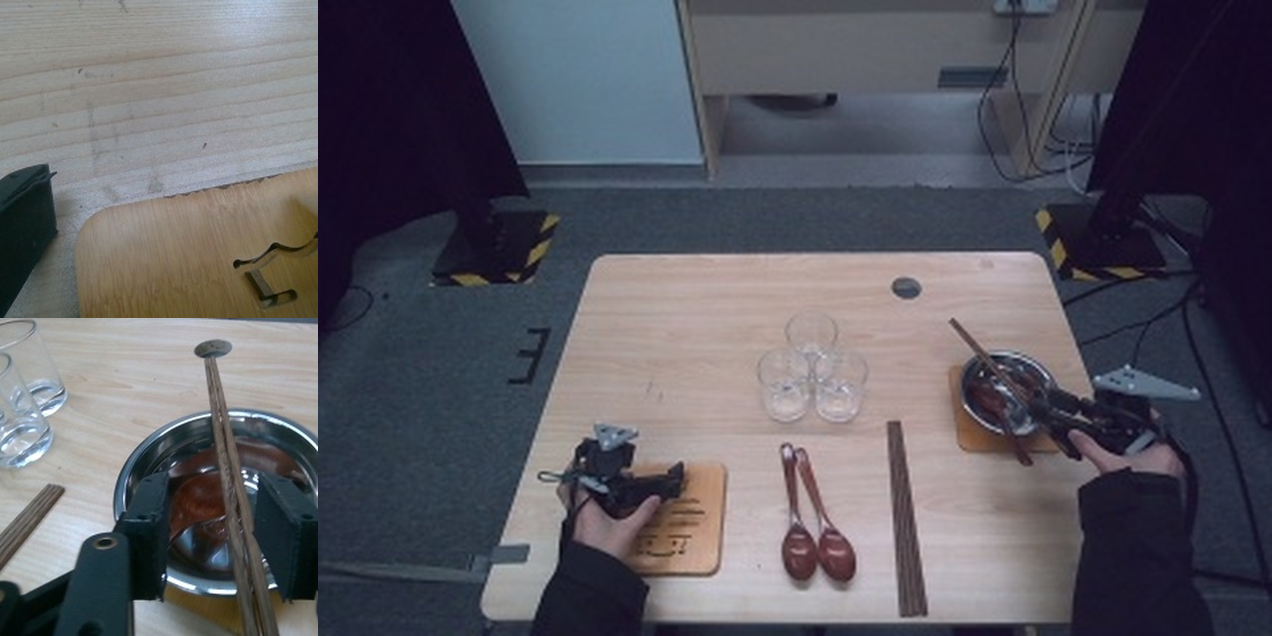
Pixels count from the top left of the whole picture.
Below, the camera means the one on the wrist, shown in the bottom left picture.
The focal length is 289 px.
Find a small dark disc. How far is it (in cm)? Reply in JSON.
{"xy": [214, 347], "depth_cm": 37.7}
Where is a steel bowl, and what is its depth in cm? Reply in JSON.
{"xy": [306, 451], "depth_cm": 18.6}
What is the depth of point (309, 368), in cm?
31.7
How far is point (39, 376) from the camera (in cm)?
31.2
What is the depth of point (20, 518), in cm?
23.7
